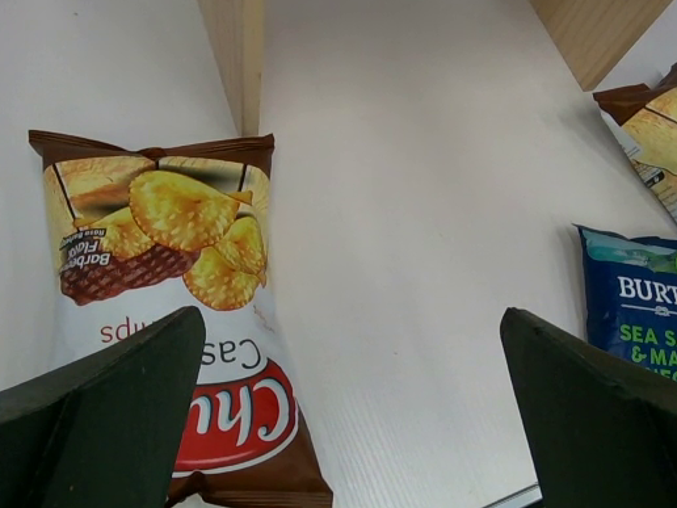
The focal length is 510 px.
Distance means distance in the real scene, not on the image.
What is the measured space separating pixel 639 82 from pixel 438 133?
0.280m

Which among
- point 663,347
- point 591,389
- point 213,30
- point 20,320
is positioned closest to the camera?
point 591,389

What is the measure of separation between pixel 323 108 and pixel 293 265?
16.6cm

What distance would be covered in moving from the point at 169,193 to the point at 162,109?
6.01 inches

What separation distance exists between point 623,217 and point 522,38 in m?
0.238

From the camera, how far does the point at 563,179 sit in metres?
0.503

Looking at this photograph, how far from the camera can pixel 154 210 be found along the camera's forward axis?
0.337 meters

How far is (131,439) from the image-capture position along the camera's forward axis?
104 millimetres

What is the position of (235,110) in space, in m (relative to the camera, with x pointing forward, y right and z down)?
(0.440, -0.088, -0.122)

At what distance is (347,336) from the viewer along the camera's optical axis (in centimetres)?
40.4

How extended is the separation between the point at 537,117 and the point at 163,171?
38.6 cm

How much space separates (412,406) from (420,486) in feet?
0.186

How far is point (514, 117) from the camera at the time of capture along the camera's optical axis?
52.6 centimetres

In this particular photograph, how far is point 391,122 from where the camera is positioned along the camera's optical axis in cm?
49.7

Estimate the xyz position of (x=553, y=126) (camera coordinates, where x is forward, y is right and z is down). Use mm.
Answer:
(530, 227, -135)

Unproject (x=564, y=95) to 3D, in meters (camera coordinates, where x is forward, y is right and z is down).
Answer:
(0.551, 0.250, -0.175)

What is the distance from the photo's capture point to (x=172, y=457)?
0.127m

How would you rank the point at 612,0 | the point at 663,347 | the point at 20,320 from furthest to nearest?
the point at 612,0 > the point at 663,347 > the point at 20,320

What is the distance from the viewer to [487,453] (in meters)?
0.384

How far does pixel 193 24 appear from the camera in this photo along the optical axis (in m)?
0.506

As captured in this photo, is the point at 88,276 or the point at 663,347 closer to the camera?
the point at 88,276

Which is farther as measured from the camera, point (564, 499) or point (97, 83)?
point (97, 83)

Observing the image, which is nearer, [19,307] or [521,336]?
[521,336]
